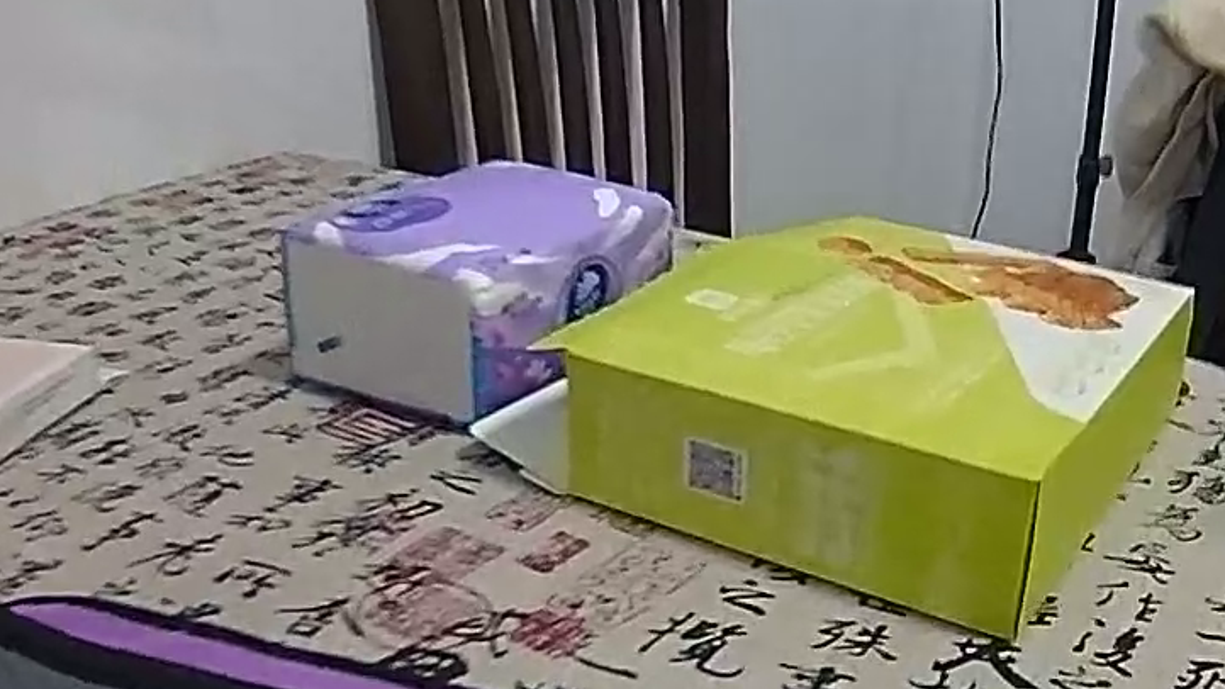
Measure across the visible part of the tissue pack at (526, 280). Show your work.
Physical span ≈ 16.1 cm
Opposite edges: (291, 338), (670, 245)
Span in the image = √((670 - 291)² + (338 - 245)²) = 390 px
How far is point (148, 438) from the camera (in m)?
0.450
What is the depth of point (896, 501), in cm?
34.8
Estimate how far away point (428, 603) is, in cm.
35.7
